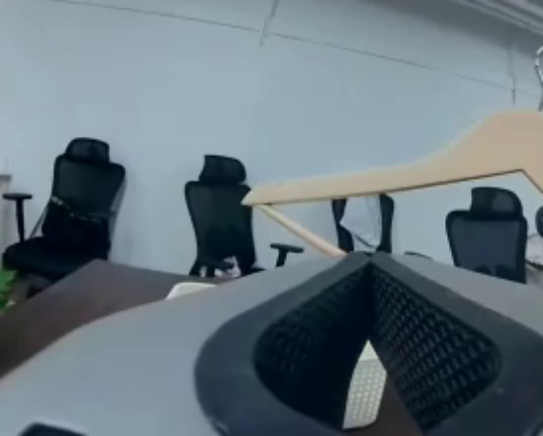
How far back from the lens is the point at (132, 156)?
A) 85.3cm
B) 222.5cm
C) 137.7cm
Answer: B
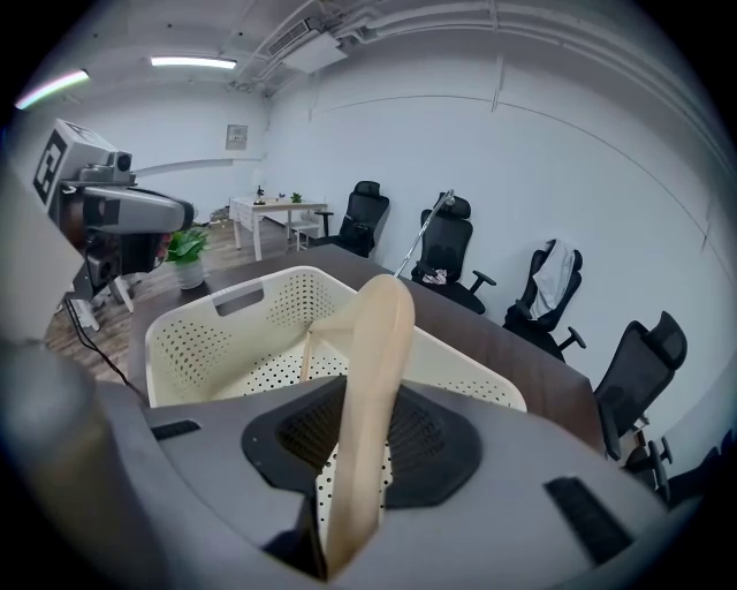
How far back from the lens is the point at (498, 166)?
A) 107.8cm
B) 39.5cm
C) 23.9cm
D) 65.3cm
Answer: A
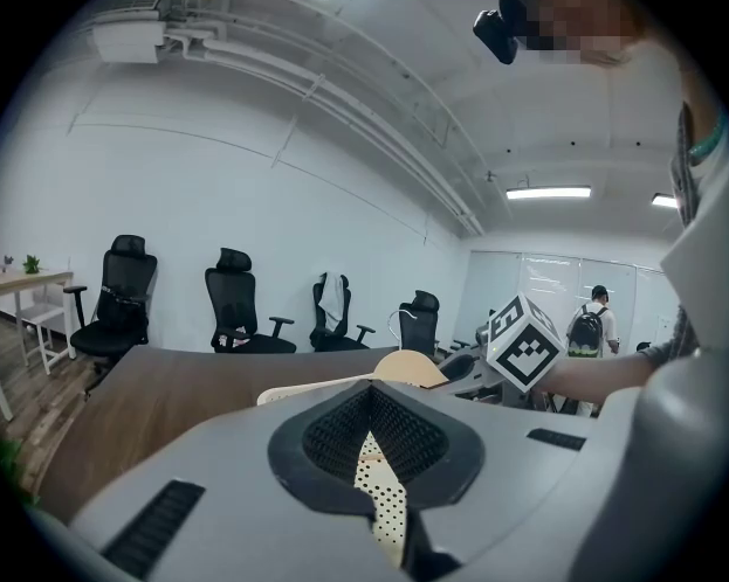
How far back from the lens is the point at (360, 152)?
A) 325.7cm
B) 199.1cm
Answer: B
